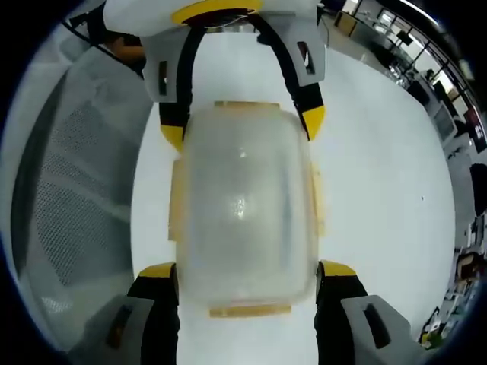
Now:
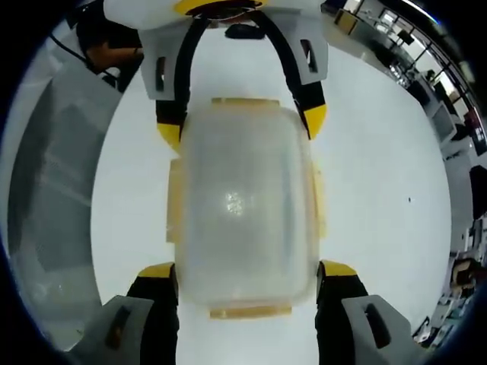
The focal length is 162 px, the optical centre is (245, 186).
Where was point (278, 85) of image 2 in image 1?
hidden
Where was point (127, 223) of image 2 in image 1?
hidden
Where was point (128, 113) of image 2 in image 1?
hidden
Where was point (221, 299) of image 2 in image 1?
moved
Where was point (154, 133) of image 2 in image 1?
hidden
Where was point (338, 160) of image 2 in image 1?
[373, 167]
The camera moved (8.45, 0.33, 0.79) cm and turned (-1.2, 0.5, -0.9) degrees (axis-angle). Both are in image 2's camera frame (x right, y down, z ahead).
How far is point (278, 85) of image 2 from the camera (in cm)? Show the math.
In image 1: hidden, so can't triangulate
Estimated depth ≈ 23.1 cm
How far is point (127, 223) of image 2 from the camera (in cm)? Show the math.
In image 1: hidden, so can't triangulate
Estimated depth ≈ 16.4 cm
